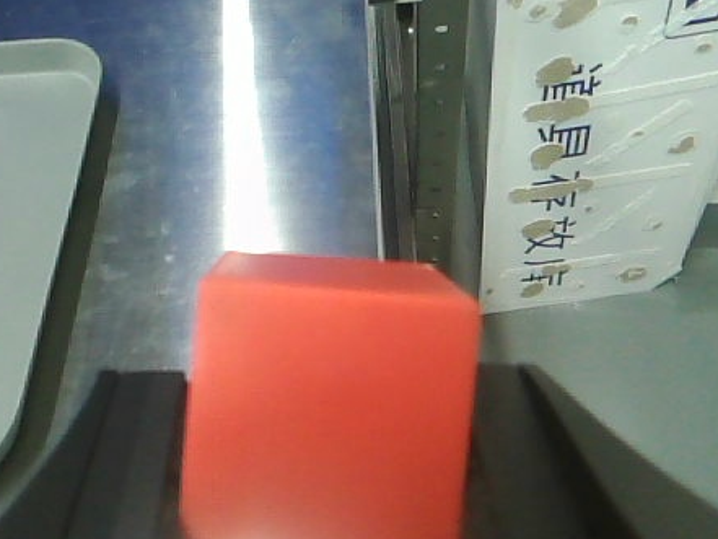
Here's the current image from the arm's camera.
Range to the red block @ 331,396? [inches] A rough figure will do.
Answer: It's 4 in away.
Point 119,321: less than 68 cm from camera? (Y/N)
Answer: Y
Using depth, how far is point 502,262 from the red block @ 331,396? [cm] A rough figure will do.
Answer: I'd say 103 cm.
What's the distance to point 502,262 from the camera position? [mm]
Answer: Depth: 1110 mm.
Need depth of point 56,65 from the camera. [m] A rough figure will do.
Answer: It's 0.41 m away.
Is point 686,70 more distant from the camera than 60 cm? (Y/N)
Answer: Y
